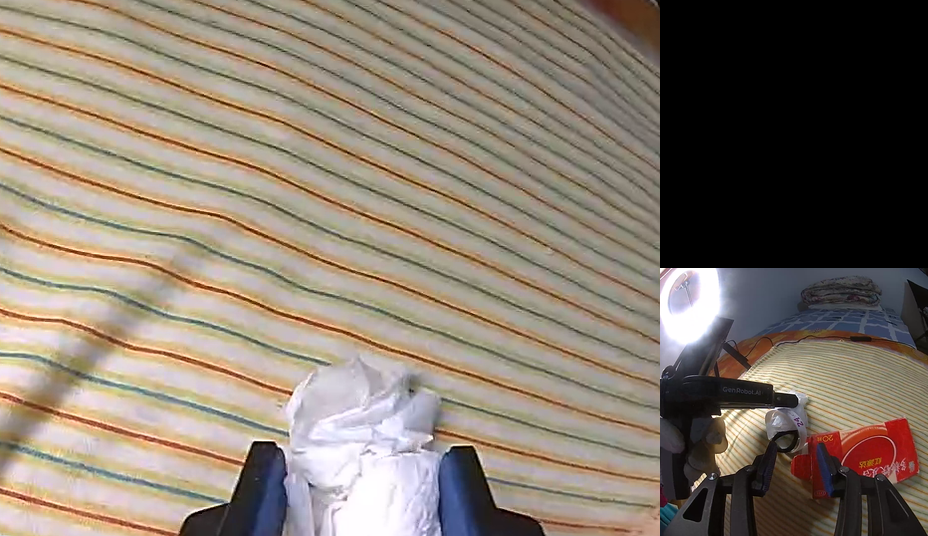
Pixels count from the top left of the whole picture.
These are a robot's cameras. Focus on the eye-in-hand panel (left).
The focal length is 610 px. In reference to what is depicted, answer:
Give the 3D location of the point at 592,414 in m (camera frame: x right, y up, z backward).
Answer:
(0.082, -0.045, -0.175)

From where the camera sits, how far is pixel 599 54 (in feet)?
0.837

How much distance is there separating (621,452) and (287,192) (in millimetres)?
131

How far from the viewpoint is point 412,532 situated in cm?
10.0

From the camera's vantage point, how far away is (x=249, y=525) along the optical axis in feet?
0.288

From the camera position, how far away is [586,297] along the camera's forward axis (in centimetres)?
19.3

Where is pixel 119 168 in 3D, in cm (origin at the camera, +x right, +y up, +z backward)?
(-5.0, 2.4, -14.1)

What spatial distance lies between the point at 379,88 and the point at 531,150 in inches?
2.41

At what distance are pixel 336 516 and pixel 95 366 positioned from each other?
5.8 centimetres

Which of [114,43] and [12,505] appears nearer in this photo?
[12,505]

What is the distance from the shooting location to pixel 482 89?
208 mm

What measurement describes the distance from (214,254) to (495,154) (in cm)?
10.5

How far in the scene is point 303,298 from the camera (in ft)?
0.485

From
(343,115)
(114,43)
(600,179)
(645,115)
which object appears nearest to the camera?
(114,43)

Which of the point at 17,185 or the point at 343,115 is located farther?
the point at 343,115

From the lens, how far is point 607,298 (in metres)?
0.198

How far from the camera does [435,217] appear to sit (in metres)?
0.176

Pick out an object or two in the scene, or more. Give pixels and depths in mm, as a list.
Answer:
- striped blanket (56, 177): 133 mm
